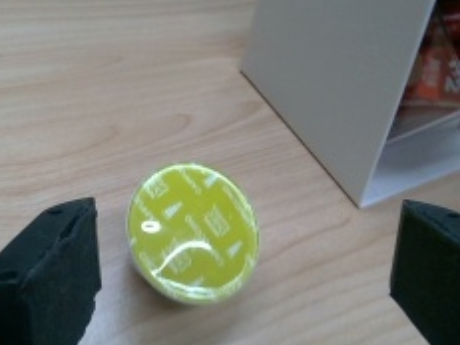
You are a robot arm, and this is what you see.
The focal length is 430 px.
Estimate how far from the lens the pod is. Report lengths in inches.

Its depth is about 6 in.

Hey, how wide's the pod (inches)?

Probably around 2 in.

